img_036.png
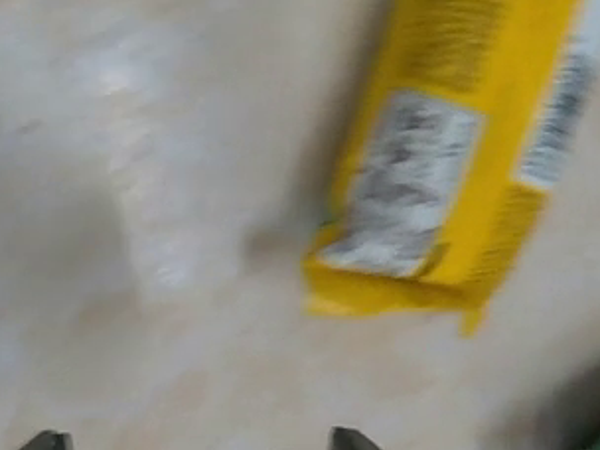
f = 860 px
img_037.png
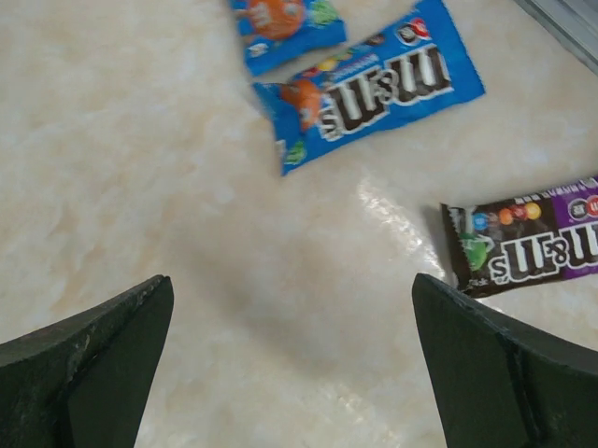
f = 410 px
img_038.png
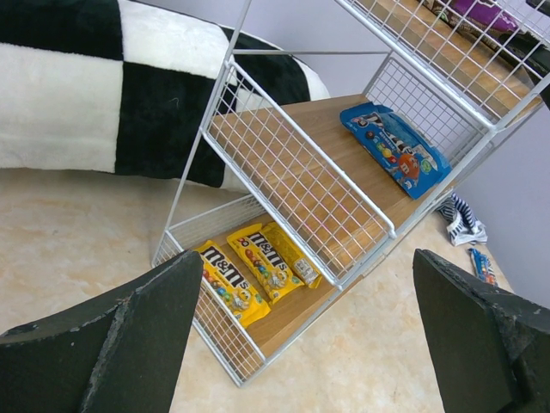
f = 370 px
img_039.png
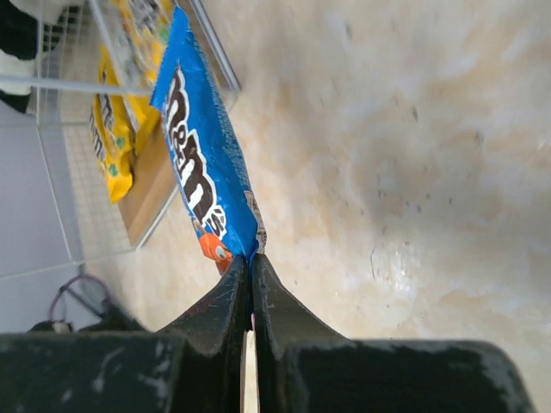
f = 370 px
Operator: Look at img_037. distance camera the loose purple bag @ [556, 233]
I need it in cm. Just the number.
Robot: 21.8
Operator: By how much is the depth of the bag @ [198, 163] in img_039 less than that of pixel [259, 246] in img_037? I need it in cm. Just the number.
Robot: 9.9
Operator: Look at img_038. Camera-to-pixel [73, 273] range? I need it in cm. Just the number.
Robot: 47.2
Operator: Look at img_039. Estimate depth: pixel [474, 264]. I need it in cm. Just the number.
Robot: 15.9
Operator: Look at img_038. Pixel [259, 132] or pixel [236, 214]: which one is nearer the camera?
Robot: pixel [259, 132]
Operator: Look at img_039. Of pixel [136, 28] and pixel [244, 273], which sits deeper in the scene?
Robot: pixel [136, 28]
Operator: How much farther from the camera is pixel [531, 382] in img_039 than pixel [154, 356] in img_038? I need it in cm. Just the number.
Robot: 4.3
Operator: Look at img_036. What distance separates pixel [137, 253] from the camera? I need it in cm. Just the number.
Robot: 19.3
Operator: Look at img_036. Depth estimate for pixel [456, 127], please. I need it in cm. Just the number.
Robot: 19.1
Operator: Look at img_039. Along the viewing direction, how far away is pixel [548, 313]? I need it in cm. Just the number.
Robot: 14.1
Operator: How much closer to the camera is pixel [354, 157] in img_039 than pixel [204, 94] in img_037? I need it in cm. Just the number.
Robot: 5.3
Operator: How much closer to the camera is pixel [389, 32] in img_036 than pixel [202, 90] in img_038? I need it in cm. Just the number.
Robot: 31.8
